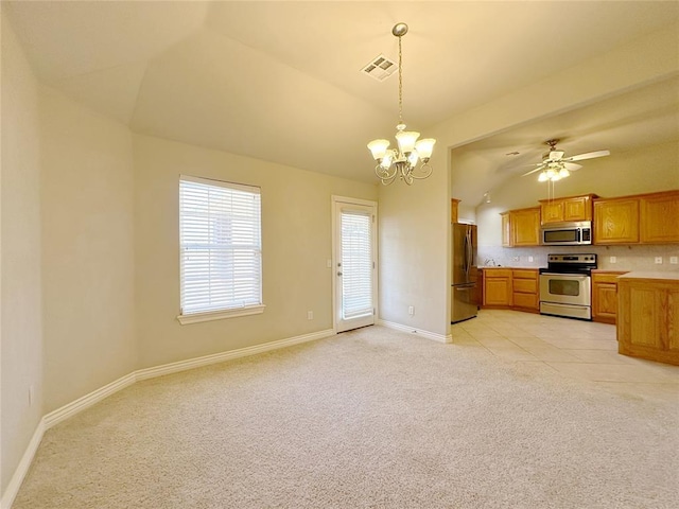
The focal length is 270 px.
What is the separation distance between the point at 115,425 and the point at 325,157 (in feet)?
11.9

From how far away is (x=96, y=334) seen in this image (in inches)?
96.3

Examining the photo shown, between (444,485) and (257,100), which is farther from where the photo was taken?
(257,100)

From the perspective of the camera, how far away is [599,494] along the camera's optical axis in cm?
145

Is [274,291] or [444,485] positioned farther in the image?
[274,291]

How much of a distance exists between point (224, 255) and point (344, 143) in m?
2.21

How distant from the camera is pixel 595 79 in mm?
2539

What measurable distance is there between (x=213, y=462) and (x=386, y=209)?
4.08 metres

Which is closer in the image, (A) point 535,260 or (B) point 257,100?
(B) point 257,100

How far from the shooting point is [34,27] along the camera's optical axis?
170 cm

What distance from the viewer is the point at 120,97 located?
2424 mm

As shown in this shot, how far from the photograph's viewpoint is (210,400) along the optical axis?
2439 millimetres

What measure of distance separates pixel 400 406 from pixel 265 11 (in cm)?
331

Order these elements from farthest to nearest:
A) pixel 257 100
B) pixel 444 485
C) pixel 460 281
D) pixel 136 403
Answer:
pixel 460 281 → pixel 257 100 → pixel 136 403 → pixel 444 485

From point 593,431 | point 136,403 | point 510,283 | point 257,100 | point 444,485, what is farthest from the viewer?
point 510,283

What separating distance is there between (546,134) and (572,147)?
3.34ft

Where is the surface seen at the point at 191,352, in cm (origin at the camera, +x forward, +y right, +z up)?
(314, -169, -112)

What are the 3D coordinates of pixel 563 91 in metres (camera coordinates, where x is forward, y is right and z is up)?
(2.72, 2.23, 1.62)

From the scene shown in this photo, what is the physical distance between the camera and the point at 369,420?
2135mm

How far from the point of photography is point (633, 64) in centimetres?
236

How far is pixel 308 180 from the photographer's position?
413cm

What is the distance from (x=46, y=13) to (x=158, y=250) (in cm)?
191

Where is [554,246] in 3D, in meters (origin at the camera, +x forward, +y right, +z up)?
(5.89, 4.62, 0.17)
